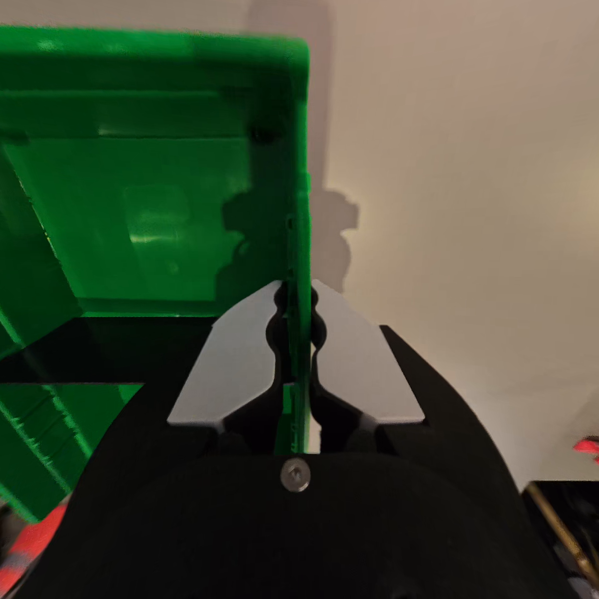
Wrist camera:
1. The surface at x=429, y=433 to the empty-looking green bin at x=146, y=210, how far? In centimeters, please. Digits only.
20.6
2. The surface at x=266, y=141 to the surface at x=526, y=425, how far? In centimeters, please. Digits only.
38.9
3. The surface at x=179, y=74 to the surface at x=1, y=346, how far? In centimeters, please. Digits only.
20.8
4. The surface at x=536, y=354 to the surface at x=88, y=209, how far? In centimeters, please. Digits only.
39.6
